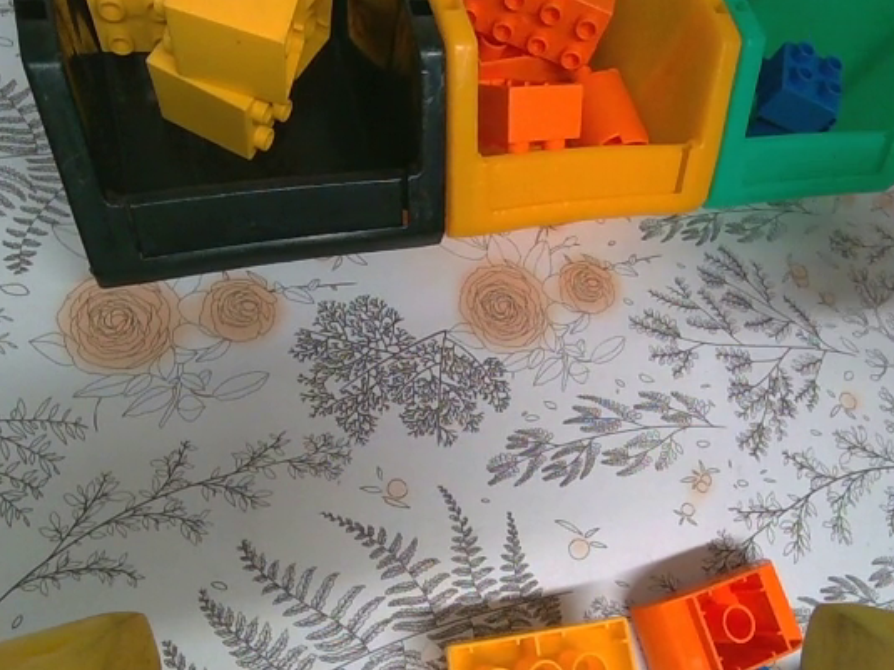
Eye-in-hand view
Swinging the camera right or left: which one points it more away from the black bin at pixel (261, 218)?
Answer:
Right.
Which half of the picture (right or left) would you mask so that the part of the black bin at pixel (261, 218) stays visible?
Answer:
Right.
